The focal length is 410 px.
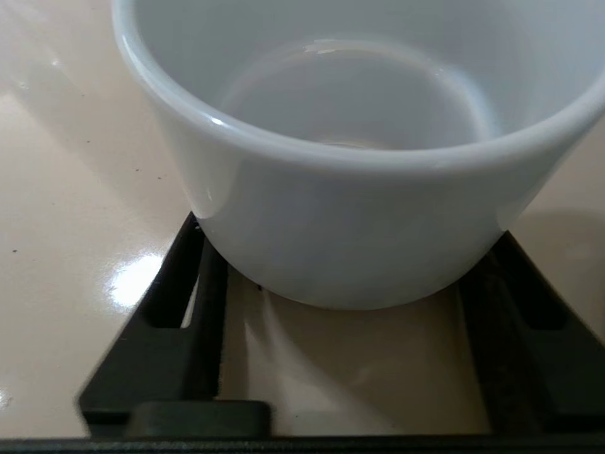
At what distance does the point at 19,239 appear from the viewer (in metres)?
0.112

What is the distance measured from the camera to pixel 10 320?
0.338ft

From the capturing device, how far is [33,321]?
10.4 cm

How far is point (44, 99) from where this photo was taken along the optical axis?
0.443ft

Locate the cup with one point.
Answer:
(366,158)

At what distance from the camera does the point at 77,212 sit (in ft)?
0.382

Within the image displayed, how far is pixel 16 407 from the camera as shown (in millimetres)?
94
